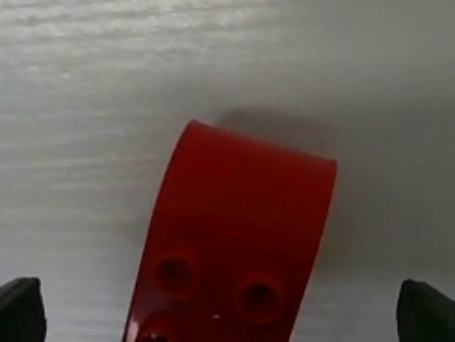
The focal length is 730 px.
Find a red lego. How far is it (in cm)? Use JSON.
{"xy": [240, 210], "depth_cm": 13.8}
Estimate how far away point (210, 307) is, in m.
0.141
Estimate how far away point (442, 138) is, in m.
0.165
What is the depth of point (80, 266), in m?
0.184
